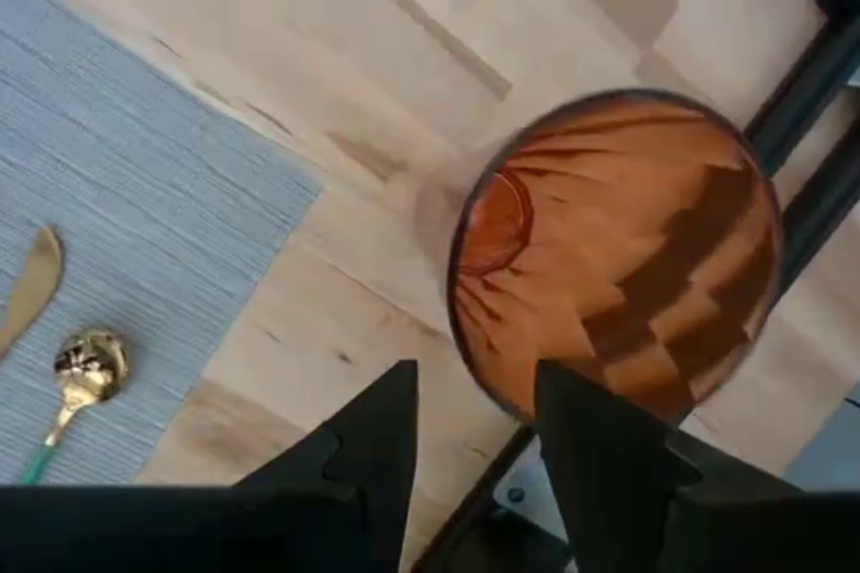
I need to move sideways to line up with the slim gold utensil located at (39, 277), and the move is 20.0 cm to the left.
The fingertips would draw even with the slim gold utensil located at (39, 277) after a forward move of 14.1 cm.
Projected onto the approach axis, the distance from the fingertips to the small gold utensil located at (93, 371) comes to 12.5 cm.
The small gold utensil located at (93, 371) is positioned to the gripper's left.
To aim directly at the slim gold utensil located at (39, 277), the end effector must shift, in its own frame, down.
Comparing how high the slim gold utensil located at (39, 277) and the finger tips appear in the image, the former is higher.
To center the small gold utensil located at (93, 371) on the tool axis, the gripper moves 17.4 cm to the left and 7.0 cm down.
